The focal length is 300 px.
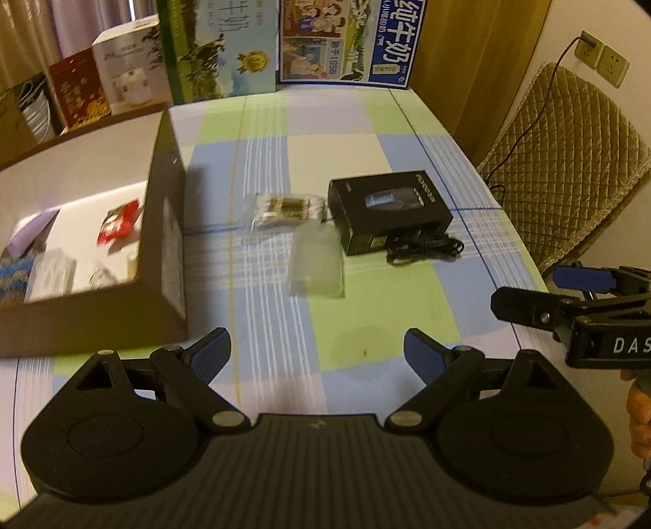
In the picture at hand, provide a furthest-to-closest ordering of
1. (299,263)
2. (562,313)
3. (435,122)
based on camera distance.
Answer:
(435,122)
(299,263)
(562,313)

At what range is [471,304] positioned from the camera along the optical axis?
30.1 cm

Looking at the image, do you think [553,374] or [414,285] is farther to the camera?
[414,285]

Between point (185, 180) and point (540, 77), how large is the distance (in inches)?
34.81

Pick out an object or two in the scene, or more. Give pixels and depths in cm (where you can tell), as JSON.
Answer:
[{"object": "green carton", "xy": [221, 44], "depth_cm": 40.7}, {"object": "red box", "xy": [77, 87]}, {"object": "quilted chair", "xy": [570, 162], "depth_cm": 53.6}, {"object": "wall socket", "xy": [601, 61]}, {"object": "white box", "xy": [130, 67], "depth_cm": 38.3}, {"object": "blue milk carton", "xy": [346, 39], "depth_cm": 46.6}]

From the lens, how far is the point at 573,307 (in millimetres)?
97

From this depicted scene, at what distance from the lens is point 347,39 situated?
1.530 ft

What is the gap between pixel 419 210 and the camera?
1.028ft

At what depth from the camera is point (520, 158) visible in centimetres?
70.1

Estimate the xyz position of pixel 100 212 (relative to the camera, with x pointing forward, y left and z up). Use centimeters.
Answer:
(33.4, 29.7, 6.3)

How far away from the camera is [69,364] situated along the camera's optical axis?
0.732 feet

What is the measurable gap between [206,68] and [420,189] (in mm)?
423

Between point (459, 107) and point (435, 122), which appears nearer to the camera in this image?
point (435, 122)

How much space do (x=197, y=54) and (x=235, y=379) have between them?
507 mm

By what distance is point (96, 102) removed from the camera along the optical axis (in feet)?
1.38

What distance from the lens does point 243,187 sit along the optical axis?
0.37 m

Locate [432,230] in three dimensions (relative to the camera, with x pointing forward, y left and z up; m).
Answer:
(0.326, -0.129, 0.031)

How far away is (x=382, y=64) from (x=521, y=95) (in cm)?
54.0
